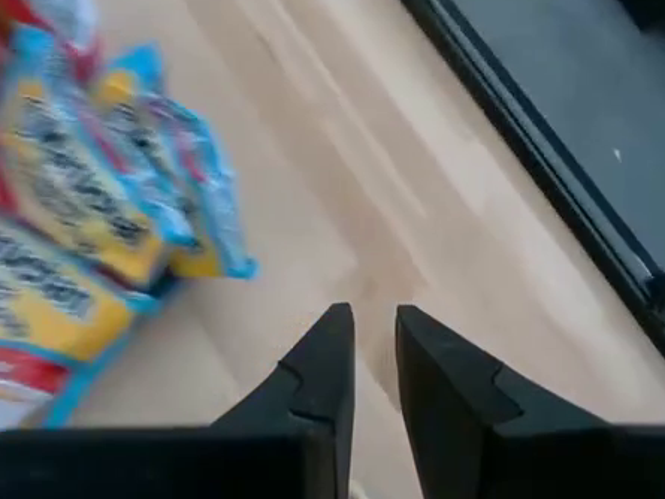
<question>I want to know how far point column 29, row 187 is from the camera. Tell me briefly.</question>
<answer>I'd say 236 mm.</answer>
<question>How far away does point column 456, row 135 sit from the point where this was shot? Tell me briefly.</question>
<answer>About 524 mm from the camera.</answer>
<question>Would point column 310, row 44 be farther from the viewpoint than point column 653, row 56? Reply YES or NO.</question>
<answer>NO</answer>
